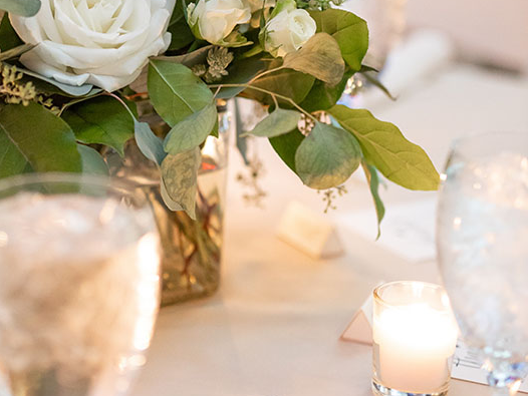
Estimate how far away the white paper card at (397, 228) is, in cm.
119.6
